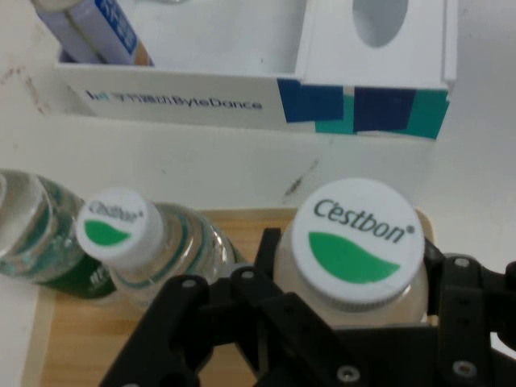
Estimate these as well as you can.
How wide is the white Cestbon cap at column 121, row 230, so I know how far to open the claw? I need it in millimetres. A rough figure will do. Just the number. 35
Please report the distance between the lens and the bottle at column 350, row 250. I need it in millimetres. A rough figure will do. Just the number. 145
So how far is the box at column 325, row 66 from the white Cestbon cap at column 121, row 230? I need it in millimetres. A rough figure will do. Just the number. 214
